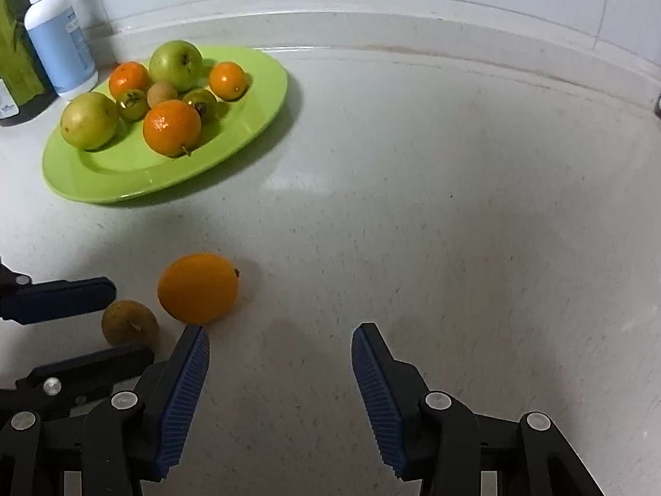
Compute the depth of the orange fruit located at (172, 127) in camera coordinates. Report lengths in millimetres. ~222 mm
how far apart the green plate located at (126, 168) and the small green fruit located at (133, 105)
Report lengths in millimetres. ~67 mm
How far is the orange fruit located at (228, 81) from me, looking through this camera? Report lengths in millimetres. ~267 mm
